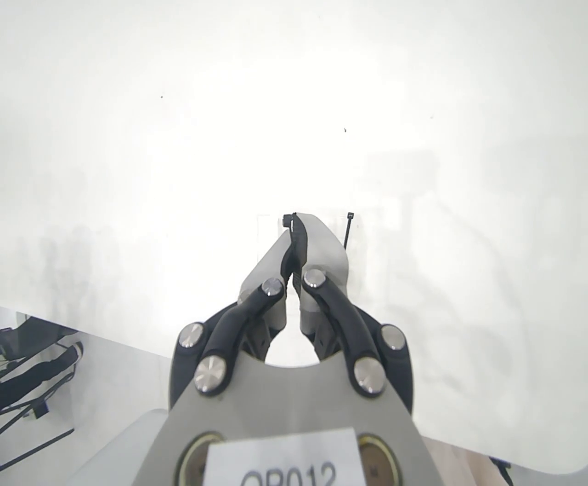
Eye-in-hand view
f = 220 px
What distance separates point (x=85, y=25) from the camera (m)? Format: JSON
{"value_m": 0.295}
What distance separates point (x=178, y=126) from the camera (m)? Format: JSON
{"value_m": 0.261}
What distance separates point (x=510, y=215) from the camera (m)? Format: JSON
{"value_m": 0.164}
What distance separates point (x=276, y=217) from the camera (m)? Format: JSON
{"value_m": 0.228}
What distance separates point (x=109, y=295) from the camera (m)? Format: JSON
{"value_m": 0.328}
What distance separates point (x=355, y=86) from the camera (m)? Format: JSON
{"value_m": 0.192}
